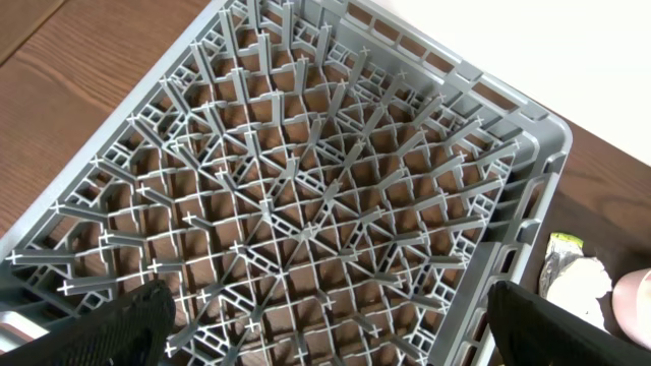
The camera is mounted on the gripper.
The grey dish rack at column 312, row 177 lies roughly 13.5 inches from the fingertips.
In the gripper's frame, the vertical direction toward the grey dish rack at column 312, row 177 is down.
